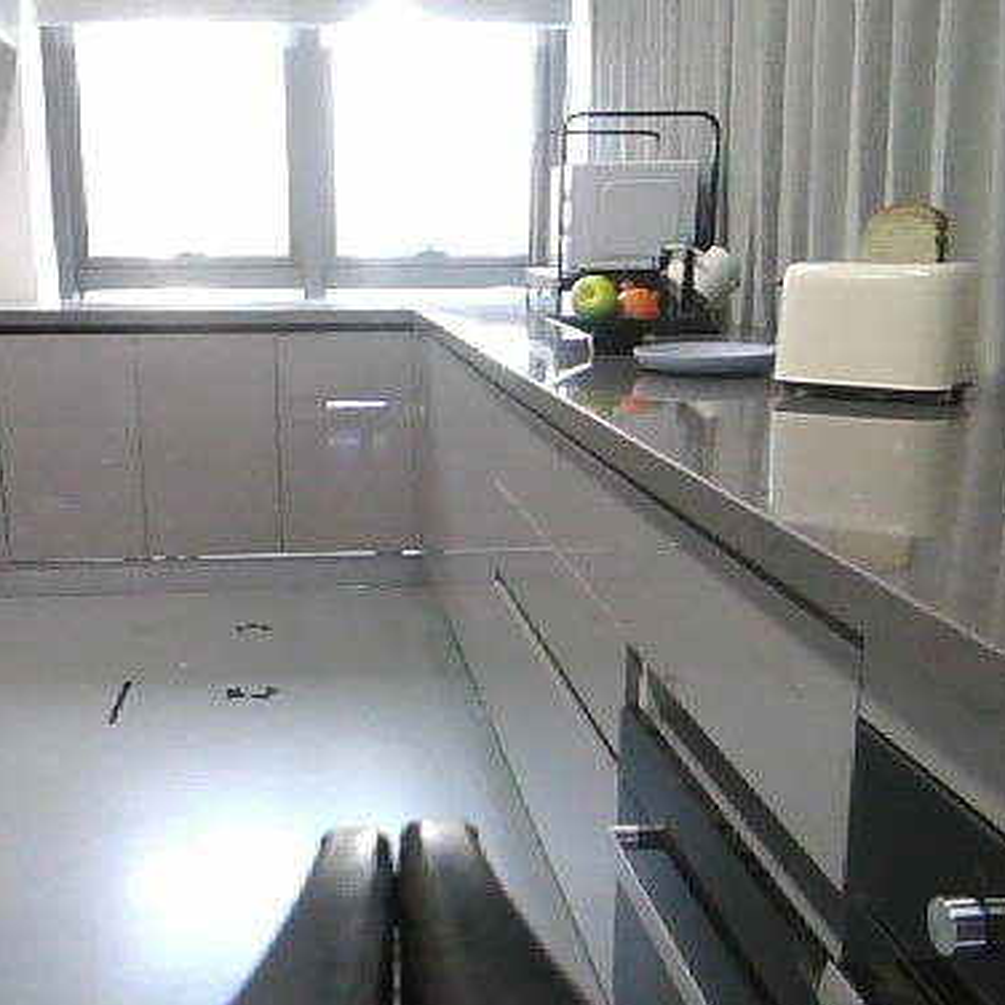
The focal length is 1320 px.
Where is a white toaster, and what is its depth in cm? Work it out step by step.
Pixel: (864, 327)
Edge pixels: (875, 265), (875, 394)
Size in the image = 394 − 265 = 129 px
True size ≈ 15.0 cm
Distance from the camera = focal length × true size / size in the image = 1320 × 15.0 / 129 = 153.5 cm
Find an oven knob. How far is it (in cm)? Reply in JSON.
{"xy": [966, 923], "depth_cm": 68.9}
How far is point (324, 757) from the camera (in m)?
2.716
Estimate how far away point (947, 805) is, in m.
0.725
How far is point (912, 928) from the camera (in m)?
0.777
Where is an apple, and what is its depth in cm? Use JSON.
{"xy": [592, 295], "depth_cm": 228.5}
